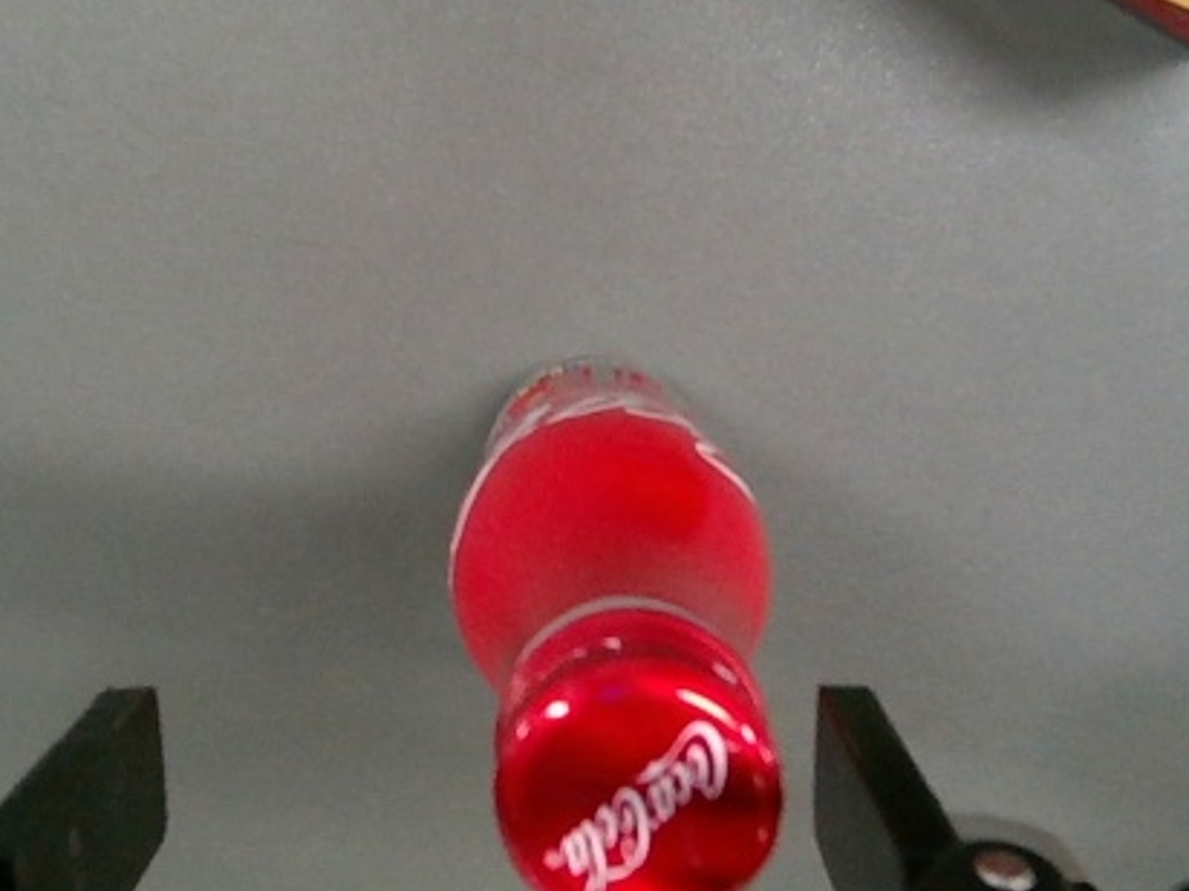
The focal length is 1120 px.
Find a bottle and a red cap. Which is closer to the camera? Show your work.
Bottle: pixel (607, 549), depth ≈ 14.8 cm
Red cap: pixel (639, 794), depth ≈ 10.4 cm
Comparison: 10.4 < 14.8
Answer: red cap
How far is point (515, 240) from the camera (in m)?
0.287
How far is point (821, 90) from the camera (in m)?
0.284
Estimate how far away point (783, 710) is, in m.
0.296
